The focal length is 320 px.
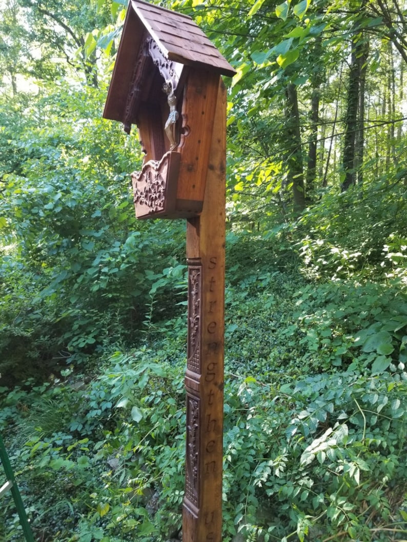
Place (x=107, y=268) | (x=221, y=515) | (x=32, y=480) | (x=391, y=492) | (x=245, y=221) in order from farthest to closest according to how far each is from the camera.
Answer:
(x=245, y=221) > (x=107, y=268) > (x=32, y=480) > (x=391, y=492) > (x=221, y=515)

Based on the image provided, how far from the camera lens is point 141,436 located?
2432 millimetres

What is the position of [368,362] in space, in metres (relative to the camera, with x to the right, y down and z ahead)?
(1.24, 0.69, 2.42)

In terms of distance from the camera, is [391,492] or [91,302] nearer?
[391,492]

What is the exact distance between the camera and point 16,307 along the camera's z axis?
446cm

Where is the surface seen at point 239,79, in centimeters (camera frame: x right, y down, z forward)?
(23, -122, 205)

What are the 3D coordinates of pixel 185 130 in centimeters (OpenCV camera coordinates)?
(-6, -49, 113)

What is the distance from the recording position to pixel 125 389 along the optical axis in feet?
8.07

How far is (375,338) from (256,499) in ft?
4.86

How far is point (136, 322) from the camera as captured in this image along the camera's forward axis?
4.59 meters

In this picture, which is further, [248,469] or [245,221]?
[245,221]

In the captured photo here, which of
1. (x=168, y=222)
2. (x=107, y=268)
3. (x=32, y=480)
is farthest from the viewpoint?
(x=168, y=222)

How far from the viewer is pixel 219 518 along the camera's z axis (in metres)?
1.39

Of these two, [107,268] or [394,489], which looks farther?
[107,268]

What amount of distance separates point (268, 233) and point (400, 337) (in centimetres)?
217

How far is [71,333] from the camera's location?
425 centimetres

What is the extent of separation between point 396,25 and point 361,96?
16.6 feet

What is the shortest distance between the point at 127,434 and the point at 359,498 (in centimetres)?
160

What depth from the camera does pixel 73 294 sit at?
4406 millimetres

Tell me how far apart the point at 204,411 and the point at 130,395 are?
4.34 feet

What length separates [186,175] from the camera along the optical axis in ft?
3.75

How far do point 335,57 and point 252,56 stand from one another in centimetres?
263

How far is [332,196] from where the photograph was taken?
13.8 ft
